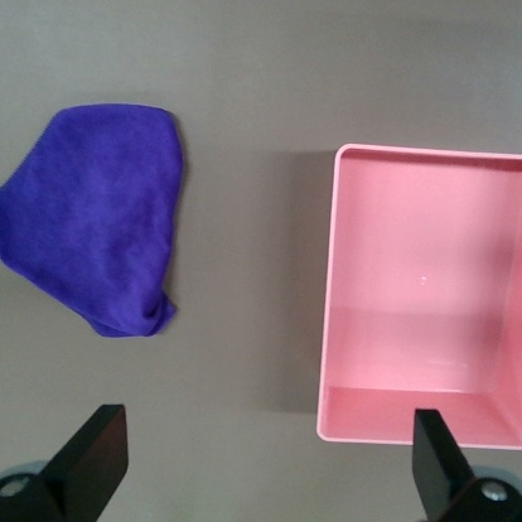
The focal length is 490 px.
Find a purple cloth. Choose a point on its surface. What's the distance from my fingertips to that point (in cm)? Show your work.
Where the fingertips would meet: at (274, 417), depth ~ 16.4 cm
Purple cloth: at (81, 220), depth ~ 57.3 cm
Ahead = object depth - fingertip depth = 57.3 - 16.4 = 40.9 cm
Right of the fingertips ~ -25.5 cm
Down from the fingertips ~ -8.4 cm
Total distance = sqrt(ahead**2 + right**2 + down**2) = sqrt(40.9**2 + (-25.5)**2 + (-8.4)**2) = 48.9 cm
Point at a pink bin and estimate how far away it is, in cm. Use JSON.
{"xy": [450, 241], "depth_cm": 57.9}
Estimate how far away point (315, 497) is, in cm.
66.6
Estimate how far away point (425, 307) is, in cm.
59.8
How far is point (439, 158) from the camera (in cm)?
55.7
